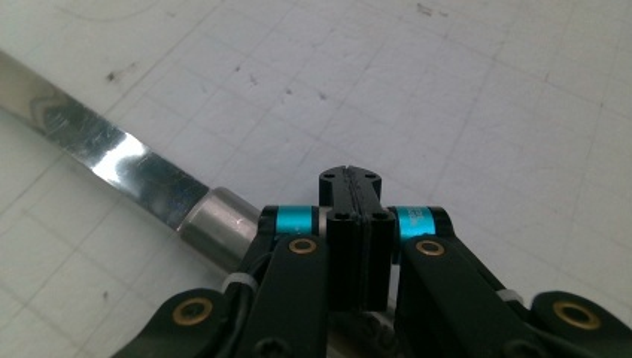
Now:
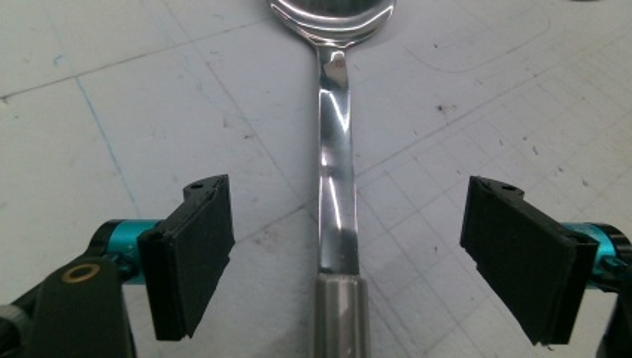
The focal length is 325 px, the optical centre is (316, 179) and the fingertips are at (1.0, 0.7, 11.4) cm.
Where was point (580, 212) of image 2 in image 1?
[316, 141]
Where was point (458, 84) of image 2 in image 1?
[138, 30]
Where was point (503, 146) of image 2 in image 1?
[206, 94]
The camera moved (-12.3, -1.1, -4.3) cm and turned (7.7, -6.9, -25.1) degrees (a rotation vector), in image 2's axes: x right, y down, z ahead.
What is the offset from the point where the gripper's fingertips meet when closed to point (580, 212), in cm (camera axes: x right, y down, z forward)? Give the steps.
Same point in image 1: (316, 141)
Lens distortion: small
Corrected for the turn = (316, 141) rotated by (-7.7, 6.9, 25.1) degrees = (361, 195)
Parallax in x = 361 - 580 = -219 px
Pixels from centre = 361 - 316 = 45 px
Depth = (focal length · move right - pixels from centre · move ahead) / parallax = (325 · (-12.3) - 45 · (-4.3)) / (-219) = (-3997.5 - (-193.5)) / (-219) = -3804 / (-219) = 17.4 cm
Right of the camera ≈ 14.3 cm
Down from the camera ≈ 1.8 cm
Offset = (right, down, depth) - fingertips = (14.3, 1.8, 17.4) - (1.0, 0.7, 11.4) = (13.3, 1.1, 6.0) cm
Would closing now pinch that exact spot? no
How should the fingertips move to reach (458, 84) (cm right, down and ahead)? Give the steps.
Same point in image 1: (138, 30)
Lens distortion: small
Corrected for the turn = (138, 30) rotated by (-7.7, 6.9, 25.1) degrees = (255, 38)
Parallax in x = 255 - 458 = -203 px
Pixels from centre = 255 - 316 = -61 px
Depth = (focal length · move right - pixels from centre · move ahead) / parallax = (325 · (-12.3) - (-61) · (-4.3)) / (-203) = (-3997.5 - 262.3) / (-203) = -4259.8 / (-203) = 21.0 cm
Right of the camera = (x - centre x) · depth / focal length = (458 - 316) · 21.0 / 325 = 9.2 cm
Down from the camera = (y - centre y) · depth / focal length = (84 - 179) · 21.0 / 325 = -6.1 cm
Offset = (right, down, depth) - fingertips = (9.2, -6.1, 21.0) - (1.0, 0.7, 11.4) = (8.2, -6.8, 9.6) cm
Would closing now pinch that exact spot? no
